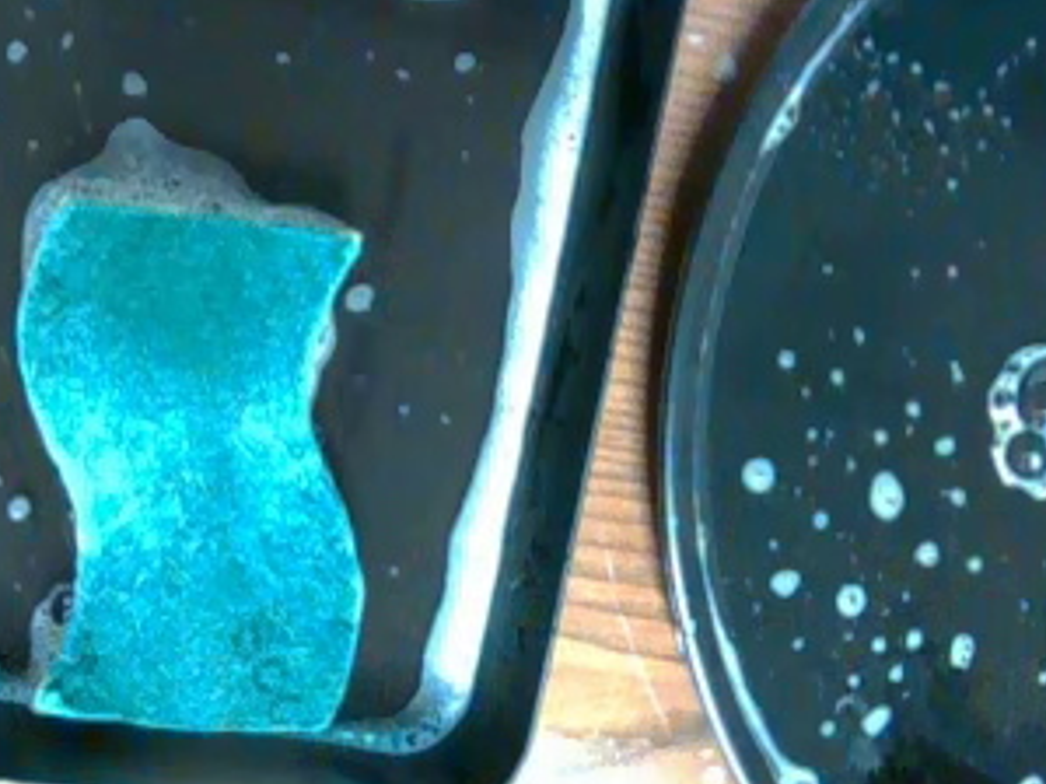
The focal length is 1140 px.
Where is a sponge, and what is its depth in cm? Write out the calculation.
Location: (183, 278)
Edge pixels: (187, 151), (193, 729)
Size in the image = sqrt((193 - 187)^2 + (729 - 151)^2) = 578 px
True size: about 13.2 cm
Distance from the camera = focal length * true size / size in the image = 1140 * 13.2 / 578 = 26.0 cm
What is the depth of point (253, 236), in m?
0.248
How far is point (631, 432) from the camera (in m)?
0.302
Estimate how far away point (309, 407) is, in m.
0.255
